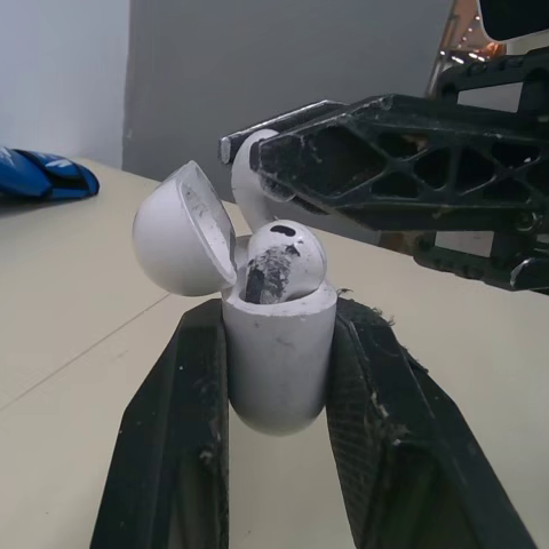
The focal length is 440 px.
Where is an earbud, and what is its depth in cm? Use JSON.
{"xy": [287, 263], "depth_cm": 7.6}
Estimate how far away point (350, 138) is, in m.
0.081
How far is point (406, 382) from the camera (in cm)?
6.4
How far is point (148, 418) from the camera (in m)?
0.061
